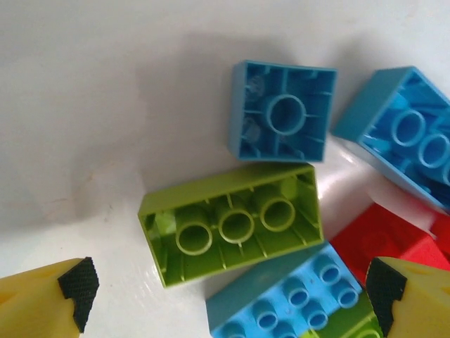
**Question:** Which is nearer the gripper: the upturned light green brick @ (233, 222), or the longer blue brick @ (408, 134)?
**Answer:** Of the upturned light green brick @ (233, 222) and the longer blue brick @ (408, 134), the one the claw is nearest to is the upturned light green brick.

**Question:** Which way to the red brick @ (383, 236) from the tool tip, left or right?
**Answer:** To center on the red brick @ (383, 236), the arm must translate right.

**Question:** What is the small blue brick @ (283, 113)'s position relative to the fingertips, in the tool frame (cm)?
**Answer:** To bring the fingertips to the small blue brick @ (283, 113), the gripper must move 1.9cm to the right, 4.7cm up and 2.9cm forward.

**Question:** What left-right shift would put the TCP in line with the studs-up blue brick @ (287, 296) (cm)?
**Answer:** The side-to-side move that centers the gripper on the studs-up blue brick @ (287, 296) is 2.4cm to the right.

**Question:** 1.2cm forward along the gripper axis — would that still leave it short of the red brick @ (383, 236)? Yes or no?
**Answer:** Yes

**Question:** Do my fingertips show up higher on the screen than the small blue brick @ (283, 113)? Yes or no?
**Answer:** No.

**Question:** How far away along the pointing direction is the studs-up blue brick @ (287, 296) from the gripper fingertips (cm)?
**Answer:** Ignoring sideways offset, the studs-up blue brick @ (287, 296) is ahead of the fingertips along the gripper's axis by 1.0cm.

